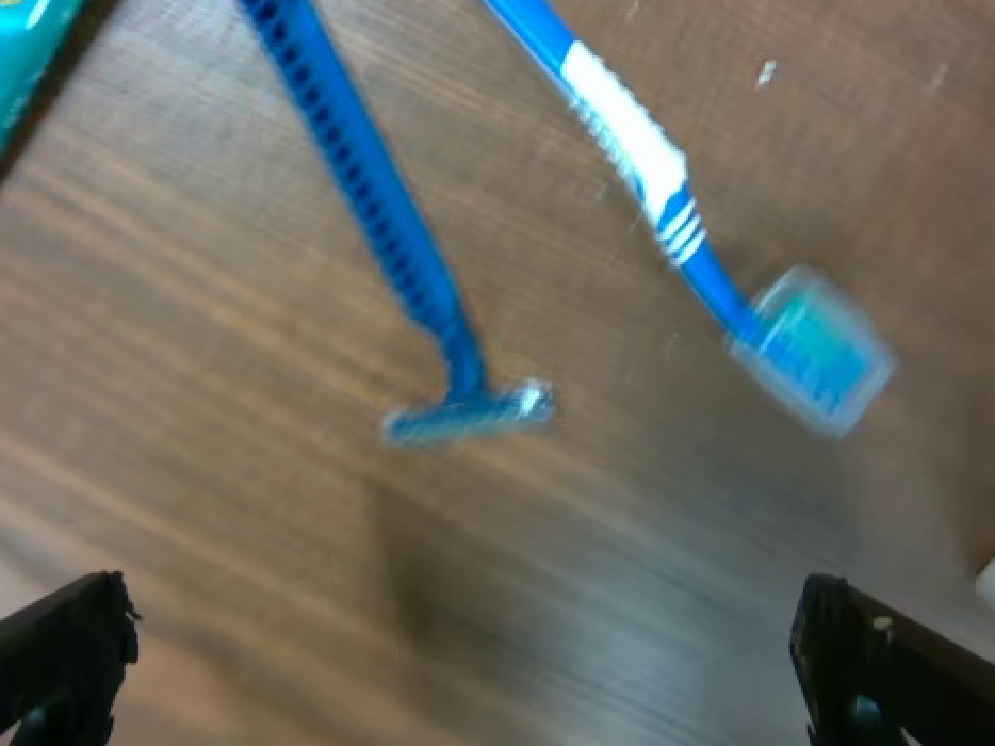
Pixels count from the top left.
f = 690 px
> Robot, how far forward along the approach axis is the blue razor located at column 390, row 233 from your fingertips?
84 millimetres
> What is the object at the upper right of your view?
It's a toothbrush with a clear cover over its head.
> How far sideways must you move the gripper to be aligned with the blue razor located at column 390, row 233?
left by 17 millimetres
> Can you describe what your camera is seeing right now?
I'm looking down at a brown wood-grain surface with a blue razor and a blue and white toothbrush with a clear cover over its head. Part of a shiny teal item shows in the top left corner, and a bit of something white is at the right edge. The dark tips of my gripper are visible in the bottom corners.
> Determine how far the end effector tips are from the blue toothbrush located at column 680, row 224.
98 millimetres
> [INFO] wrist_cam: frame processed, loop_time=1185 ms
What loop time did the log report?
1185 ms
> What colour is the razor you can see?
The razor is blue.
